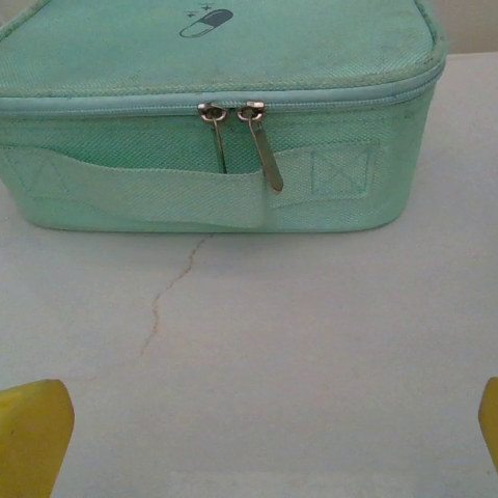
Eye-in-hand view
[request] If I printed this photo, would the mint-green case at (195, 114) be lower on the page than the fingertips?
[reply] No
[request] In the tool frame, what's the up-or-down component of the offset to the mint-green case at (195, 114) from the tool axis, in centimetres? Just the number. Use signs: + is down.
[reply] -4.8
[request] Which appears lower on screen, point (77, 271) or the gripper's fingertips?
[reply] The gripper's fingertips
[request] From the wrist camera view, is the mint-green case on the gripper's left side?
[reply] Yes
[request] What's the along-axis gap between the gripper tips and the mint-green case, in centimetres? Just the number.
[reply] 11.4
